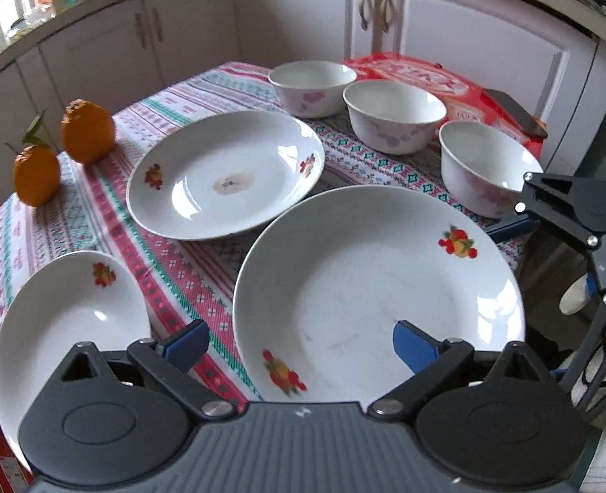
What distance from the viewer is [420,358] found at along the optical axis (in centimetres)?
11.4

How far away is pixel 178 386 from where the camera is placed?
0.069 m

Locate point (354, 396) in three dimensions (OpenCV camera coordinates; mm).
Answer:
(29, 85, 148)

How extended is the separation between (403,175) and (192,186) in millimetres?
204

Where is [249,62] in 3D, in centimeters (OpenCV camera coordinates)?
(-22.4, -78.3, 104.2)

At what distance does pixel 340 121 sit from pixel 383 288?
22.8 cm

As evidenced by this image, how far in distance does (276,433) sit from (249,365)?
93 mm

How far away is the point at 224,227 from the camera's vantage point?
23.3 centimetres

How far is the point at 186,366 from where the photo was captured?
0.113 metres

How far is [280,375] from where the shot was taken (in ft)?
0.471

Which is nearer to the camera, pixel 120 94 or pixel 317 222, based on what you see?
pixel 317 222

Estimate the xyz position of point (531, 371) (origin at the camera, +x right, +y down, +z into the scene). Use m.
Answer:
(0.074, 0.039, 0.065)

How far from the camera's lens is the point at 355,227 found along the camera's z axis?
0.209 metres

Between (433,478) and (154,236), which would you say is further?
(154,236)

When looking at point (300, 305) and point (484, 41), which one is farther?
point (484, 41)

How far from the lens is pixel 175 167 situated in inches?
10.70

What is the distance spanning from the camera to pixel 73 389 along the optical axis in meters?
0.050

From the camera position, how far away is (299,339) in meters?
0.170

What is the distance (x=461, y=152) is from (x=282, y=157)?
0.180 meters

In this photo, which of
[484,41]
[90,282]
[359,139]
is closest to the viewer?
[90,282]

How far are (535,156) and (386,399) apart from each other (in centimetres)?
47.6

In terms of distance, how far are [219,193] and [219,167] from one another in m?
0.040

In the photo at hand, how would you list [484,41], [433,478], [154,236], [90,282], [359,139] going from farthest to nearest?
[484,41]
[359,139]
[154,236]
[90,282]
[433,478]
